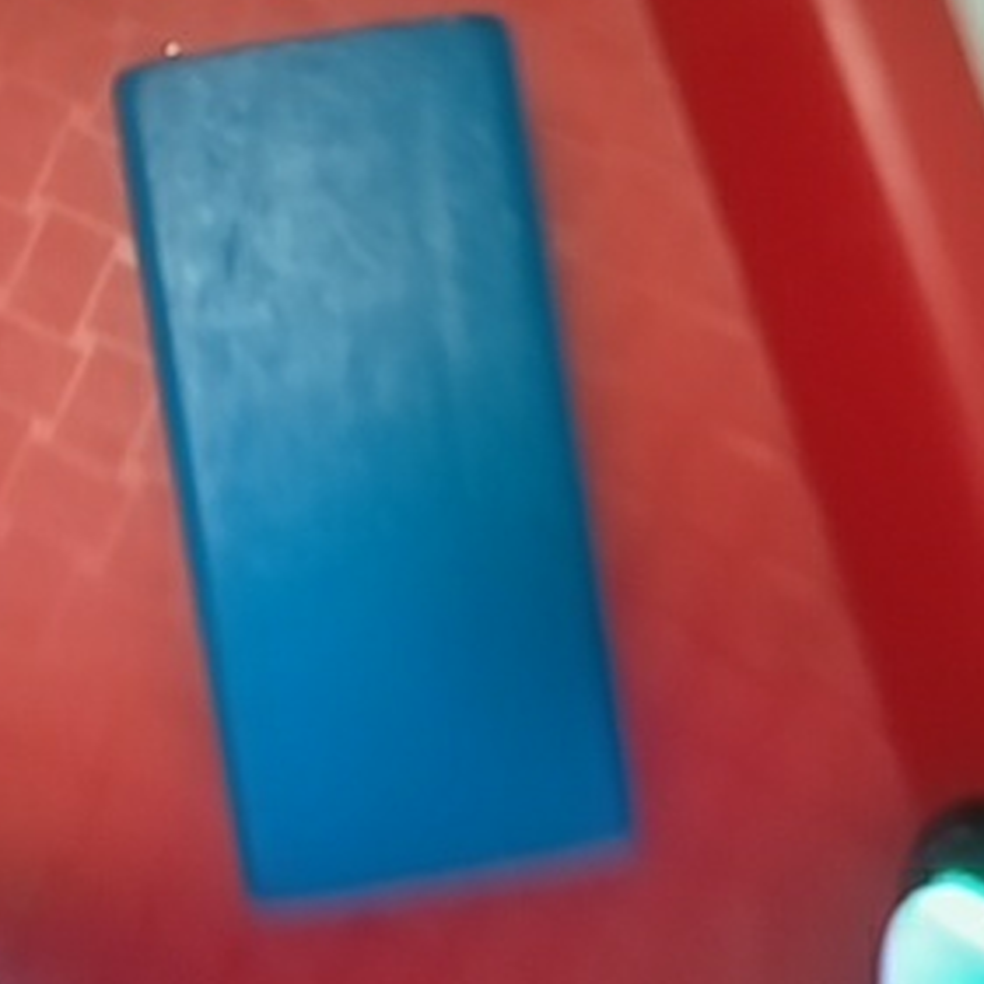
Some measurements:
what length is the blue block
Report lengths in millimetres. Roughly 72 millimetres.
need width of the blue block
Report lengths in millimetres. Roughly 33 millimetres.
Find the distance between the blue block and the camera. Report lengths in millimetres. Roughly 97 millimetres.
